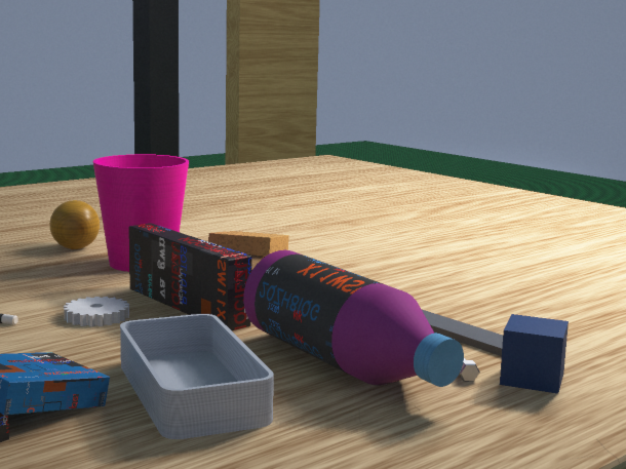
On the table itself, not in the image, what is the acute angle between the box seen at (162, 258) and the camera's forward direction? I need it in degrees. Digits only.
42
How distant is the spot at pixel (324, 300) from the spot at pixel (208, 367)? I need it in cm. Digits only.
9.1
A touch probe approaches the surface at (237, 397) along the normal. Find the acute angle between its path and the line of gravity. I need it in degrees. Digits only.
90
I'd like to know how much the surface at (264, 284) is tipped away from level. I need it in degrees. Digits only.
62
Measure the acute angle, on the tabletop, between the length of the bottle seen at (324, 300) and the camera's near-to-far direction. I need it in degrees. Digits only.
37
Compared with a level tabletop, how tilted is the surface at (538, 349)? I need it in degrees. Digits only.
90
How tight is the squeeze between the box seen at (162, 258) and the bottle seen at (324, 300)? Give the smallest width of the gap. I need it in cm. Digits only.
2.1
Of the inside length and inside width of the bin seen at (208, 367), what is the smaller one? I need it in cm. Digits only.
6.3
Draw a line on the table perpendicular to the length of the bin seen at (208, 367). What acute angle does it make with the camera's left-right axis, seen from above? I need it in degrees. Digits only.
23
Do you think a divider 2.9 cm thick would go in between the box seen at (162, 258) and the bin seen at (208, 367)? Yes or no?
Yes.
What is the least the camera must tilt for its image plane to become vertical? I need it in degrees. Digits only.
13
